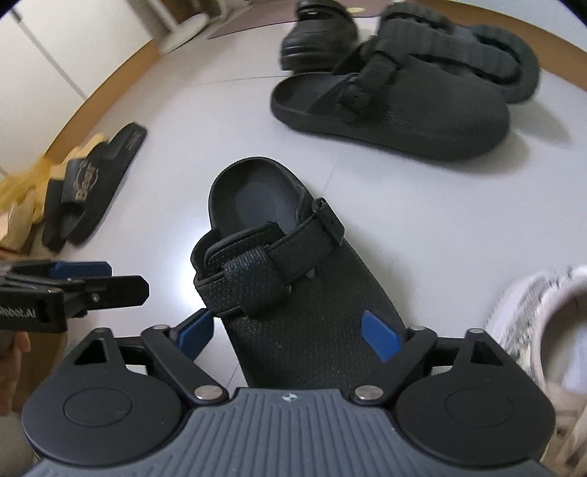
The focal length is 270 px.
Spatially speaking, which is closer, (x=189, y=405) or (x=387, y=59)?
(x=189, y=405)

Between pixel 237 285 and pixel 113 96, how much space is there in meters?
1.031

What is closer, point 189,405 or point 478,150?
point 189,405

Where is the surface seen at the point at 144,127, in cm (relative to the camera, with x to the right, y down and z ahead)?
(-31.3, -25.9, 48.5)

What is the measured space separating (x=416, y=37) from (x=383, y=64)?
14.0 cm

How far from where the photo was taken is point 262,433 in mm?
44

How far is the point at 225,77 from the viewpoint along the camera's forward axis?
481 mm

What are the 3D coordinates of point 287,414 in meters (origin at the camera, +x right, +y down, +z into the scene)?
(-0.001, 0.035, 0.050)

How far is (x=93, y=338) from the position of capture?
2.78 inches

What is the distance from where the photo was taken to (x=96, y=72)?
617 millimetres

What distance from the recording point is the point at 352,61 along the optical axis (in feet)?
0.907

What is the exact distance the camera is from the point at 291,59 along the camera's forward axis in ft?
1.122

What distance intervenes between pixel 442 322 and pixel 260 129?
12.77 inches

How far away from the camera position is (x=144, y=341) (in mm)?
77

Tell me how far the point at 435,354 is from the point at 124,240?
0.403 m

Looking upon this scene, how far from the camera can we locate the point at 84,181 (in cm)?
37.1

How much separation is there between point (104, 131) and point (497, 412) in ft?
3.013

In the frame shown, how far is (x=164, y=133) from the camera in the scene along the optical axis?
1.475ft

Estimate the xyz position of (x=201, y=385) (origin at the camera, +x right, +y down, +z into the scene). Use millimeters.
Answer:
(-22, 34, 59)

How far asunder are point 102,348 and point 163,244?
0.876 ft

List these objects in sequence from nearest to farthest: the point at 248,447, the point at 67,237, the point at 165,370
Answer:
the point at 248,447, the point at 165,370, the point at 67,237

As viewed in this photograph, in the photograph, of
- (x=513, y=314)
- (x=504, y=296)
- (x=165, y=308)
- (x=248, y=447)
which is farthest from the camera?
(x=165, y=308)

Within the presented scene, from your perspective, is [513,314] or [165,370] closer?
[165,370]
